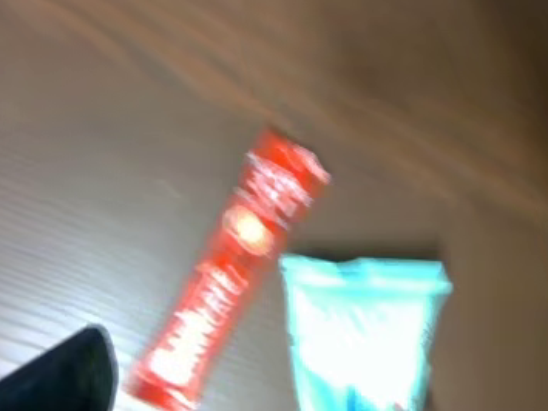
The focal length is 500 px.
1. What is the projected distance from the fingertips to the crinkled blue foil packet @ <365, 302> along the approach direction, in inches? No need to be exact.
Roughly 6 inches
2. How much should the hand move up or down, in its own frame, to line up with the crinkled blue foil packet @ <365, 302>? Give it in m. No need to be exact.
0.11 meters down
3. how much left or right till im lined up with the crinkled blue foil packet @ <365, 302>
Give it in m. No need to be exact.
0.02 meters right
